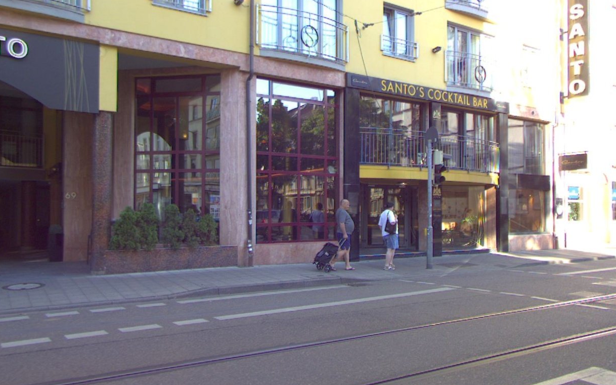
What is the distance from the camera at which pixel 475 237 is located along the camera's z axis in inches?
739

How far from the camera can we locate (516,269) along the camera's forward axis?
507 inches

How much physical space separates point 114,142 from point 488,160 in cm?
1287

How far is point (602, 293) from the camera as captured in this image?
907 cm

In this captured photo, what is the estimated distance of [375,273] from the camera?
39.3 feet

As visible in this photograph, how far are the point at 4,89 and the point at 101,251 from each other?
815cm

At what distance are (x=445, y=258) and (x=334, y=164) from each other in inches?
168

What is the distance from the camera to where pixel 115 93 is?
521 inches

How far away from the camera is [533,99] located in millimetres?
19735

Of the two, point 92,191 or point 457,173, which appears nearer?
point 92,191

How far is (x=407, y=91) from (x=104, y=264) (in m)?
10.3

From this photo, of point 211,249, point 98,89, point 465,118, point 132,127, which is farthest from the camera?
point 465,118

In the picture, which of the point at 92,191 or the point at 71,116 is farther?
the point at 71,116

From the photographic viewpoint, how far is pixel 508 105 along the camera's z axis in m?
18.9

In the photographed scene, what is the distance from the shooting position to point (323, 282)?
413 inches

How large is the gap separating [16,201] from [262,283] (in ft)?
44.0

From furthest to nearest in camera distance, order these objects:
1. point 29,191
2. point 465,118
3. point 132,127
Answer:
point 465,118 → point 29,191 → point 132,127

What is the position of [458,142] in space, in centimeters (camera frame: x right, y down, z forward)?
(536, -170, 1792)

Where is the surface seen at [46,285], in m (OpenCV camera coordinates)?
(-4.85, 1.65, 9.06)

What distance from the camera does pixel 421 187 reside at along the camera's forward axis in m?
16.6

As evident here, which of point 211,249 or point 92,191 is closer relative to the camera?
point 92,191

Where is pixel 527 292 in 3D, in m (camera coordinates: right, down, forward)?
(3.96, 1.73, 9.11)

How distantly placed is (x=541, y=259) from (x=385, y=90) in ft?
22.7
